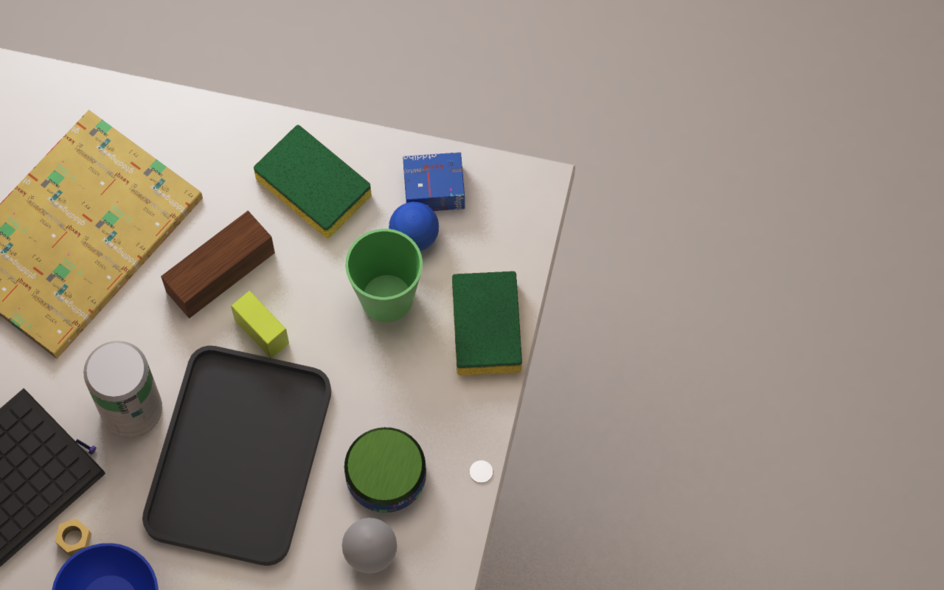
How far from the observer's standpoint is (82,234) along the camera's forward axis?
8.204 ft

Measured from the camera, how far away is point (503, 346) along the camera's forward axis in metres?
2.436

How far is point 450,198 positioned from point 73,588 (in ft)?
1.903

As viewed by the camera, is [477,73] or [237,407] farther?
[477,73]

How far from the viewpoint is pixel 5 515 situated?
7.801 feet

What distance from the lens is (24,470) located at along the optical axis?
239.7 cm

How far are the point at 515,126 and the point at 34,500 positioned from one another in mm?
1117

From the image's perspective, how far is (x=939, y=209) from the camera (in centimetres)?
321.3

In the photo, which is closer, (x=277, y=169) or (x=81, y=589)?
(x=81, y=589)

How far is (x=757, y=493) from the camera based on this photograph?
3055 mm

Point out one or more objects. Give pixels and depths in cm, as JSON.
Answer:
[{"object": "sponge", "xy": [487, 323], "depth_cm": 244.6}]

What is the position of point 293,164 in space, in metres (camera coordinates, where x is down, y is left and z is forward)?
(-0.143, 0.196, 2.518)

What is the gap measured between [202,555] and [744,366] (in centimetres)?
100.5

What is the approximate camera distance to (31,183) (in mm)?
2524

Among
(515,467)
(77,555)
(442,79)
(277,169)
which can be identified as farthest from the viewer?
(442,79)

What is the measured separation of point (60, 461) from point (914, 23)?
1.526 meters

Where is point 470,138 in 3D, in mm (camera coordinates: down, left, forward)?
(-223, 2, 3256)

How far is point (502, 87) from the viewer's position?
3.287 meters
